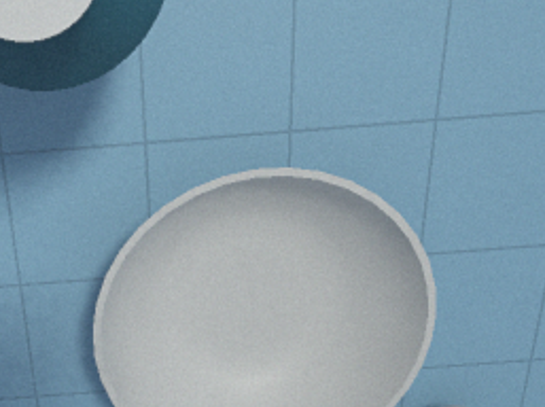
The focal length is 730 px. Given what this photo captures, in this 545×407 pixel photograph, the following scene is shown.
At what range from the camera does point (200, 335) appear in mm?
328

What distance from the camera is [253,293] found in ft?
1.071

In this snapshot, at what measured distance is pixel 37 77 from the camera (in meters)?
0.176

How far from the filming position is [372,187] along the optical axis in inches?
12.88

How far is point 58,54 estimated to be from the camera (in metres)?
0.167
